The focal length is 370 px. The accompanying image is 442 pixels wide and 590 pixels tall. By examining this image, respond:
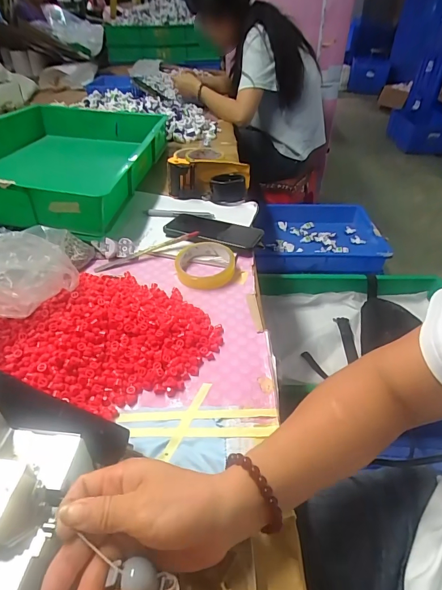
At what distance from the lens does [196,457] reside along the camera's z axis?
342 mm

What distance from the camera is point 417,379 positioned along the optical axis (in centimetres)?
30.8

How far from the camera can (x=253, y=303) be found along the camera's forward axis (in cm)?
51.4

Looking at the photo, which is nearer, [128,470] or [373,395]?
[128,470]

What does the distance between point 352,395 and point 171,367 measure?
0.191m

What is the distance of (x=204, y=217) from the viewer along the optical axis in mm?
711

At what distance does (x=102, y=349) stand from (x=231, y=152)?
0.829 metres

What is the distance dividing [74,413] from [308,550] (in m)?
0.234

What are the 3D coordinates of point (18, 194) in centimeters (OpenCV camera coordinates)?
(-33.2, -16.5, 60.4)

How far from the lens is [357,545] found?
33.5 cm

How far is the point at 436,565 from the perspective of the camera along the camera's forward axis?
0.303 meters

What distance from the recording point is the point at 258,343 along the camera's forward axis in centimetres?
45.7

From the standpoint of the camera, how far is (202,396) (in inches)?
15.51

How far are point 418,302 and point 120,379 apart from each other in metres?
0.876

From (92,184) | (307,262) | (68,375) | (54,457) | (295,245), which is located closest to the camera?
(54,457)

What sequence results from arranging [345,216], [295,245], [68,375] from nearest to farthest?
1. [68,375]
2. [295,245]
3. [345,216]

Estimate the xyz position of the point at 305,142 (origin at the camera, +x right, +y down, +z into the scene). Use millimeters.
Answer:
(352, -640, 1542)

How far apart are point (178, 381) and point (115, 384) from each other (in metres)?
0.067

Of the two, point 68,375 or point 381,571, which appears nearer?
point 381,571

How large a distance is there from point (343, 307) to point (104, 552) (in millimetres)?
851

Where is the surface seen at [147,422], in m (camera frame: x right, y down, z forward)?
(-0.074, 0.128, 0.369)

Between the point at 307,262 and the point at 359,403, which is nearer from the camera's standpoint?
the point at 359,403

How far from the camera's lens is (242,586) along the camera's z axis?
251 mm
